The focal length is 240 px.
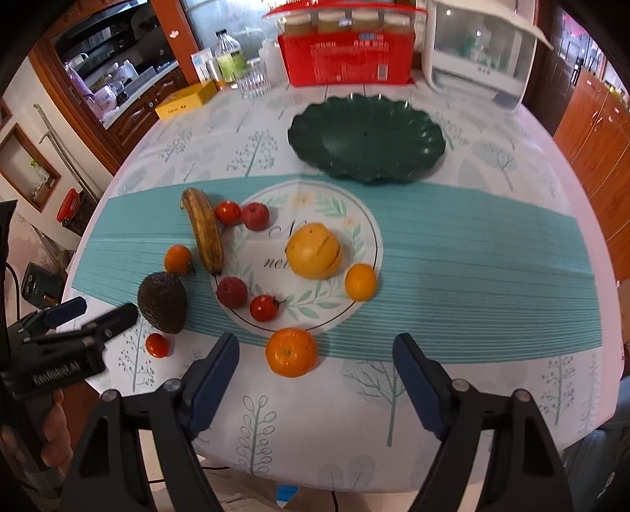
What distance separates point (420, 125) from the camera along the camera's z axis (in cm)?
31.5

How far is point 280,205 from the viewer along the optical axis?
0.298m

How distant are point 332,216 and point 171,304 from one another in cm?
20.8

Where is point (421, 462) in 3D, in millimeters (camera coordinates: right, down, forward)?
(103, 186, 161)

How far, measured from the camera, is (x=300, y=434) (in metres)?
0.191

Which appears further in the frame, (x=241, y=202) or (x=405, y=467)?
(x=241, y=202)

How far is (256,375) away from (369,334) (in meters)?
0.119

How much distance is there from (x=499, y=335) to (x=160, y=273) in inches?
14.87

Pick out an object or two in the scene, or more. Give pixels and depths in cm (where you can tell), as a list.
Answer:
- glass (254,82)
- empty dark green plate (366,138): 32.5 cm
- dark avocado (163,301): 21.2 cm
- white appliance (477,55)
- brown banana (205,232): 25.1 cm
- big yellow citrus (314,251): 21.0 cm

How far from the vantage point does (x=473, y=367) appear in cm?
19.2

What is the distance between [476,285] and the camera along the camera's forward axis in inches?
8.84

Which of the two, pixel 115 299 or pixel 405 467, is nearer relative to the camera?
pixel 405 467

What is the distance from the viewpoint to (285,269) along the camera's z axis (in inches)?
10.28

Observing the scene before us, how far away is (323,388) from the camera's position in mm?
208

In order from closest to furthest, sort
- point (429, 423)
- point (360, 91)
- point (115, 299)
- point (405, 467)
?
point (429, 423)
point (405, 467)
point (115, 299)
point (360, 91)

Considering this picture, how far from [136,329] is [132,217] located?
224 millimetres

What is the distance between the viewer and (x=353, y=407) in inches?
7.74

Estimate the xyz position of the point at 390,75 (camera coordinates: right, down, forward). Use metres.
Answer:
(0.167, -0.441, 0.389)
